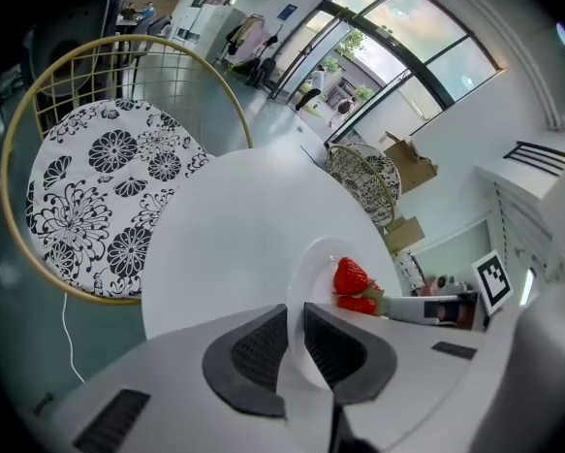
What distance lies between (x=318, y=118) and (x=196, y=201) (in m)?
3.944

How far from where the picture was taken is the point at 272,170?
0.725 feet

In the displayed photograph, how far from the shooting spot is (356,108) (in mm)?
2391

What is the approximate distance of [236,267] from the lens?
12.2 cm

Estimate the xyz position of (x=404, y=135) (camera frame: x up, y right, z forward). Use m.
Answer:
(1.851, 2.354, 2.081)

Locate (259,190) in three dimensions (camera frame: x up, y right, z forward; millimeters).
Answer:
(45, -30, 183)

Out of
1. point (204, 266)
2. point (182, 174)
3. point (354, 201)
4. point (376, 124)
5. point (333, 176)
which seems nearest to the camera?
point (204, 266)

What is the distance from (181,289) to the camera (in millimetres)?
90

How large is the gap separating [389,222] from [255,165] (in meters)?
0.689

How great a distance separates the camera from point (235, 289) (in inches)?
4.41

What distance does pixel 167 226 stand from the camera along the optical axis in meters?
0.103

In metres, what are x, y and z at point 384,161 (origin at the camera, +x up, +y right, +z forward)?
(0.253, 0.380, 0.459)

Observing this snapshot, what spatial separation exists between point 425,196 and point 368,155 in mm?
3025

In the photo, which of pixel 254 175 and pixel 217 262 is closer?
pixel 217 262

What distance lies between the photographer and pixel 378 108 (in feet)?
6.864

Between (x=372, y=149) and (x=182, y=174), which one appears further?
(x=372, y=149)

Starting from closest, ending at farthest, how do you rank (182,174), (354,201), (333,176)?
(182,174), (354,201), (333,176)

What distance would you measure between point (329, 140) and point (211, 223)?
11.425 ft

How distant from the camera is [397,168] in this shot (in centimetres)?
183.2

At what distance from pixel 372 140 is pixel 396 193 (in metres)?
2.506

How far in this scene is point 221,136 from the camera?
138.6cm

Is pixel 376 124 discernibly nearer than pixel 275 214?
No

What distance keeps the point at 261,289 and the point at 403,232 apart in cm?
368.6
